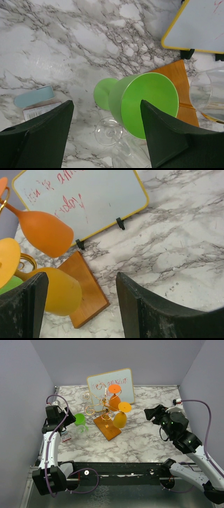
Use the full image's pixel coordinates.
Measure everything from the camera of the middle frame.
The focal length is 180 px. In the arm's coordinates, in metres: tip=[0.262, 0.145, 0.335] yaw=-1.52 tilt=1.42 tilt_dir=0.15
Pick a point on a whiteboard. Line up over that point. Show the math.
Whiteboard: at (91, 185)
Going straight down, the gripper lands at: (165, 323)
Offset right in the image ≈ -0.094 m
Offset up in the image ≈ 0.364 m
Image right, in the arm's axes = (cos(yaw), sin(yaw)) = (cos(-1.52), sin(-1.52)) = (0.051, -0.999)
Image up, in the arm's axes = (-sin(yaw), cos(yaw)) = (0.999, 0.051)
Move = offset right × image right + offset up × image up = -0.094 × (0.051, -0.999) + 0.364 × (0.999, 0.051) = (0.359, 0.112) m
Target = tip + move = (0.262, 0.145) + (0.359, 0.112) = (0.621, 0.257) m
Distance to move = √(0.359² + 0.112²) = 0.376 m
Lined up to begin with (within 0.02 m)? 0.376 ≥ 0.02, so no
